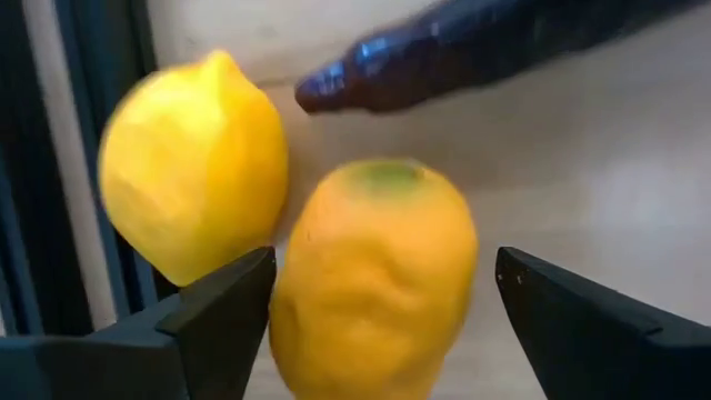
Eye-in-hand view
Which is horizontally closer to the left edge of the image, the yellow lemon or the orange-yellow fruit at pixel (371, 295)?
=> the yellow lemon
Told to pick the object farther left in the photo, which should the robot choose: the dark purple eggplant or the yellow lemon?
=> the yellow lemon
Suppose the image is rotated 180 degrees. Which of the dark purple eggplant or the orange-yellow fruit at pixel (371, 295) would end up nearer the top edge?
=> the orange-yellow fruit
